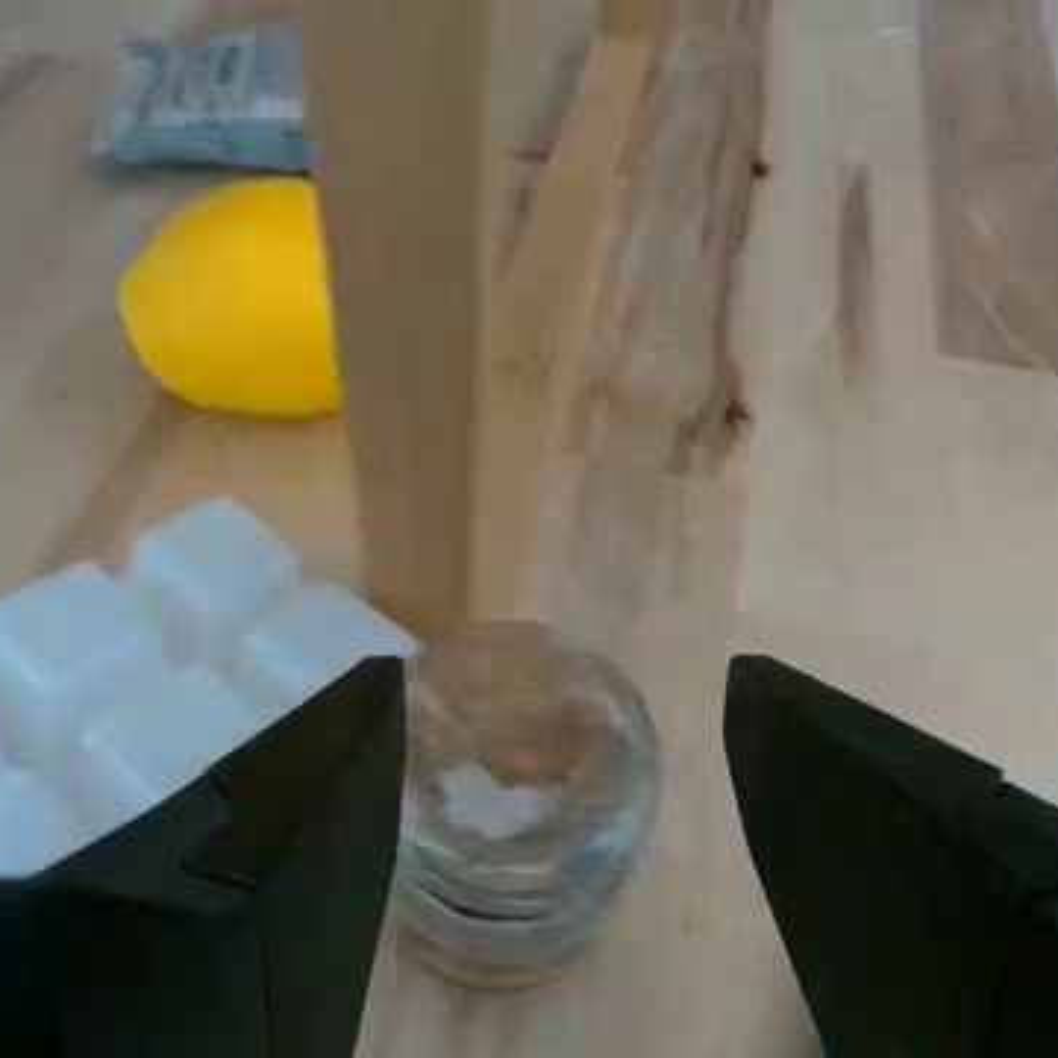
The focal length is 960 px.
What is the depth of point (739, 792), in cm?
9.3
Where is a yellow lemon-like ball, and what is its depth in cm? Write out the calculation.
Pixel: (224, 310)
Edge pixels: (209, 194), (238, 410)
Apparent size = sqrt((238 - 209)^2 + (410 - 194)^2) = 218 px
Actual size ≈ 4.4 cm
Depth = focal length * actual size / apparent size = 960 * 4.4 / 218 = 19.4 cm
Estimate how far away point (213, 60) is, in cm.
28.2
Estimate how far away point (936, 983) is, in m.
0.062
